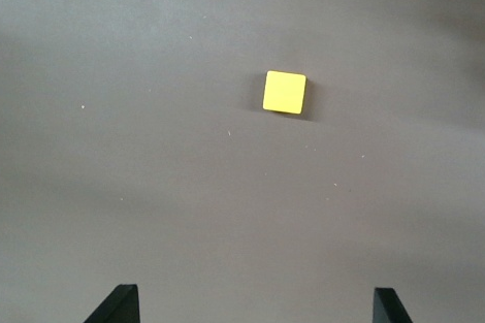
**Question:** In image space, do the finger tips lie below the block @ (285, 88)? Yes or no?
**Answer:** Yes.

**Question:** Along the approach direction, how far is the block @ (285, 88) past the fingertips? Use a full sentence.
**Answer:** The approach-axis offset between the TCP and the block @ (285, 88) is 36.0cm.

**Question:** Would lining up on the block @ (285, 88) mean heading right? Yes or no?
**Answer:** Yes

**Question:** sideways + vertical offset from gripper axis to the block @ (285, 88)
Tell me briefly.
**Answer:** Move the gripper 1.3cm right and 10.0cm up.

